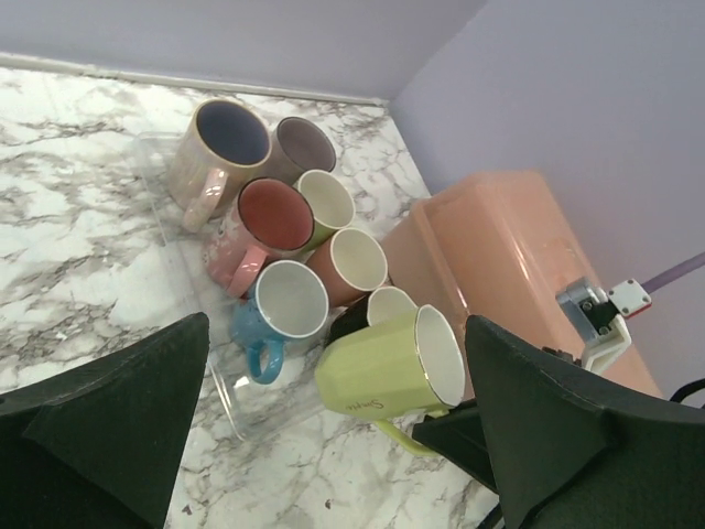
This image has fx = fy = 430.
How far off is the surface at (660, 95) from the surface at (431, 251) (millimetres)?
The distance is about 390 mm.
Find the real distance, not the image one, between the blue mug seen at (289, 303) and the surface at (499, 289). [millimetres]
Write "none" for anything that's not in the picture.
About 266 mm.
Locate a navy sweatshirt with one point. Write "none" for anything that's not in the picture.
none
